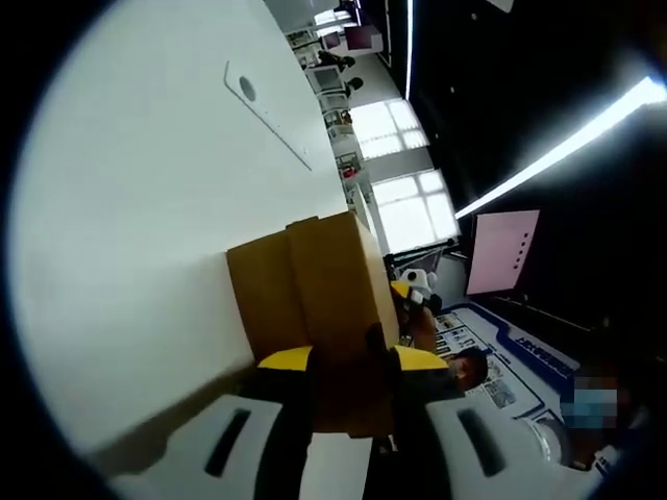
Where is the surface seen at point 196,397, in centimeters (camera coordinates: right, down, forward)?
(-8.0, 7.6, 7.5)

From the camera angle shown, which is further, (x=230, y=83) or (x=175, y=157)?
(x=230, y=83)

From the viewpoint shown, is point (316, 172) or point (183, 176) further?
point (316, 172)

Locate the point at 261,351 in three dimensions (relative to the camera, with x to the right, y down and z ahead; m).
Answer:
(-0.059, 0.066, 0.128)

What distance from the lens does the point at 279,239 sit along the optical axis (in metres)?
0.127

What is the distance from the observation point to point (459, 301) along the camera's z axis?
4.604m

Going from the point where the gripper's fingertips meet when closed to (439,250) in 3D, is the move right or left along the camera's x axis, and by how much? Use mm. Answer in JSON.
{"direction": "right", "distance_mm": 418}

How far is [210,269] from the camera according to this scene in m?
0.121

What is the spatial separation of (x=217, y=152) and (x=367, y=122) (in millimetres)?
5796

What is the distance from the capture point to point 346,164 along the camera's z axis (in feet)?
15.593

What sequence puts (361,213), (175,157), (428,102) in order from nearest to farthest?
(175,157), (361,213), (428,102)

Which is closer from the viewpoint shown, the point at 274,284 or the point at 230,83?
the point at 274,284

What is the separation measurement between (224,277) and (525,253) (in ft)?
4.163

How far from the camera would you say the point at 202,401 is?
78mm

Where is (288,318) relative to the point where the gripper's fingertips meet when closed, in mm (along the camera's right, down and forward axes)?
(-33, -12, -2)

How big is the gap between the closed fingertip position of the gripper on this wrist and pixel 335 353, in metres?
0.015

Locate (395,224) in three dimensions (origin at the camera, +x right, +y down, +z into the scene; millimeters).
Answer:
(1080, -648, 4992)

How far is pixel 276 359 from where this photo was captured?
0.313 ft

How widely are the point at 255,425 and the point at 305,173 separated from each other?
0.407 meters

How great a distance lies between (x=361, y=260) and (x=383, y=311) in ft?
0.119

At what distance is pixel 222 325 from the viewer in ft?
0.387

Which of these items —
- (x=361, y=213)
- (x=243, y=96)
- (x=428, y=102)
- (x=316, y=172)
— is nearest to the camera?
(x=243, y=96)

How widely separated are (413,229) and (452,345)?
2.863 metres

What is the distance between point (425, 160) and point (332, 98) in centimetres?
297.8

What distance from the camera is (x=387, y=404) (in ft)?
0.334

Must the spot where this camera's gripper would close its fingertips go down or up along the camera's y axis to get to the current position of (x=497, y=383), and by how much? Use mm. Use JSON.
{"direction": "down", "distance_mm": 1248}

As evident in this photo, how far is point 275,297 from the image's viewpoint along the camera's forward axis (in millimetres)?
126
